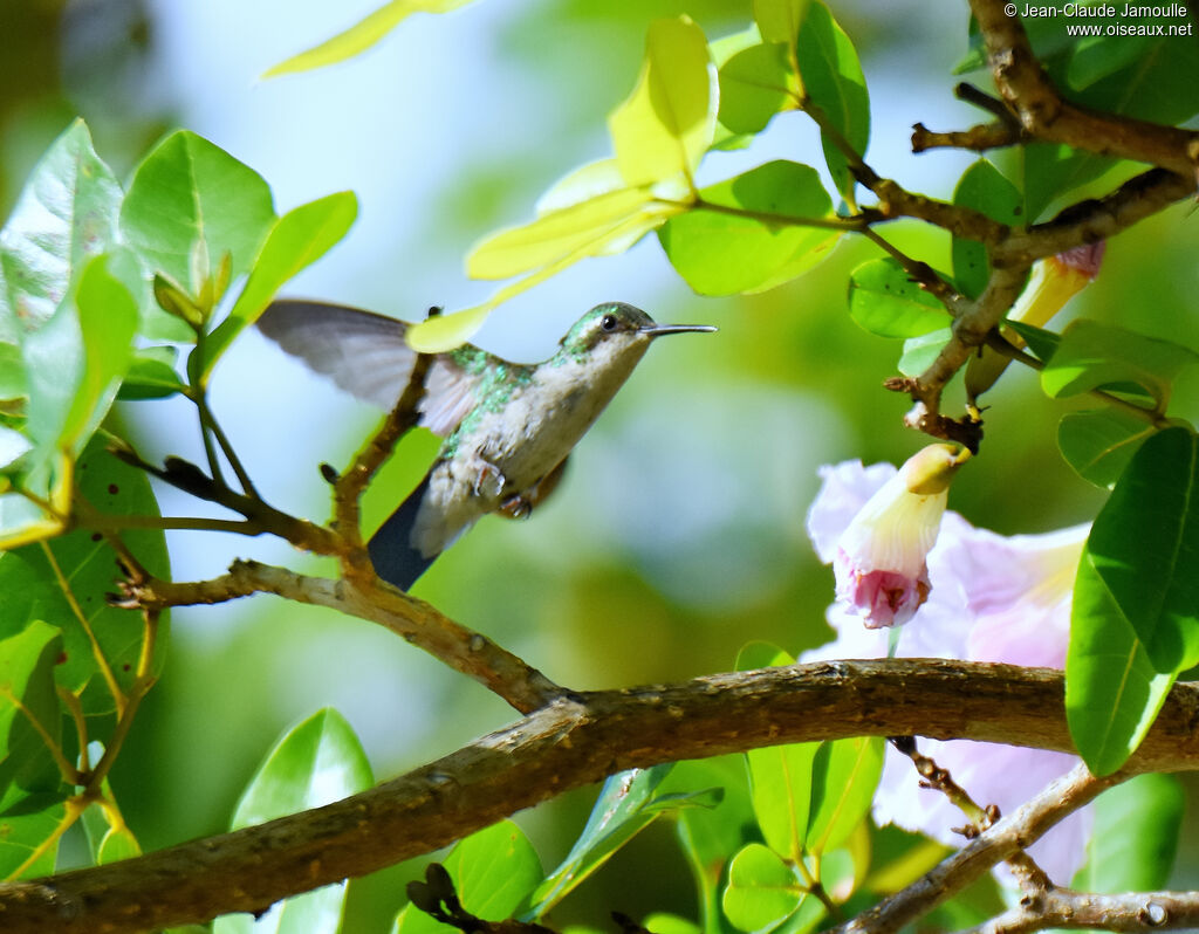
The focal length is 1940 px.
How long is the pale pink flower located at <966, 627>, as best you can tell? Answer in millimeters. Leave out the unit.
84
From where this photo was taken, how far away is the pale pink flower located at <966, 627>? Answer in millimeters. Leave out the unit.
366
